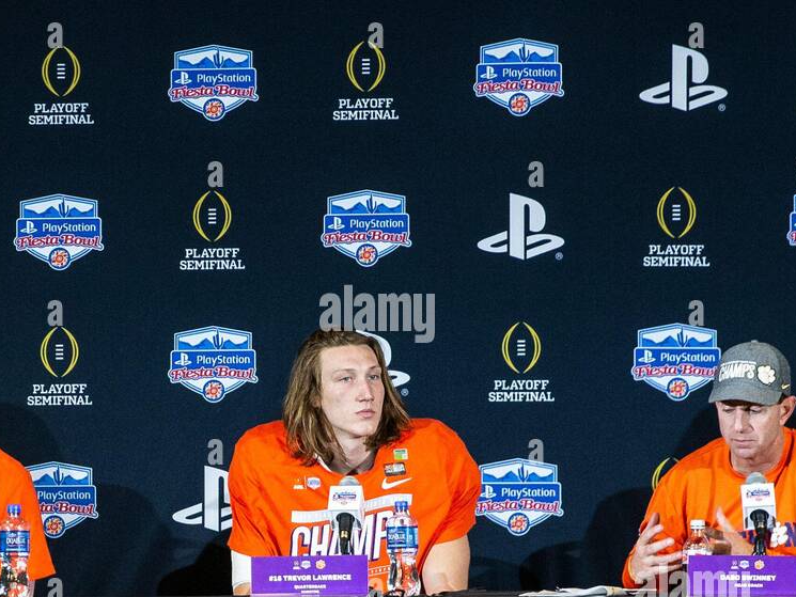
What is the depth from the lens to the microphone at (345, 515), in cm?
352.1
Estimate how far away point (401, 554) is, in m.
3.578
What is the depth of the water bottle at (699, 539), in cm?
335.5
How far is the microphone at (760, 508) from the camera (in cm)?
334.6
